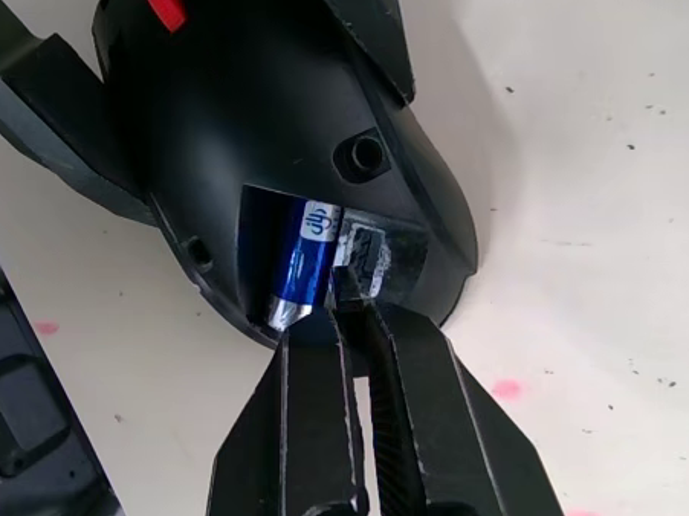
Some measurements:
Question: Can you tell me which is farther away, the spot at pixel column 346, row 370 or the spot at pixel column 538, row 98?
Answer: the spot at pixel column 538, row 98

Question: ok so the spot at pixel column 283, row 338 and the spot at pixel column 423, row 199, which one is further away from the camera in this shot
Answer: the spot at pixel column 423, row 199

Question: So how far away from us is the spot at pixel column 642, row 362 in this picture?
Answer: 12.5 centimeters

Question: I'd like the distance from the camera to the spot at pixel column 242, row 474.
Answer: 6.2 centimeters

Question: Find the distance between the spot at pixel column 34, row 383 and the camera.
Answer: 31.4 centimeters

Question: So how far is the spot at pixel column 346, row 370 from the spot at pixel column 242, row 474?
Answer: 1.9 centimeters

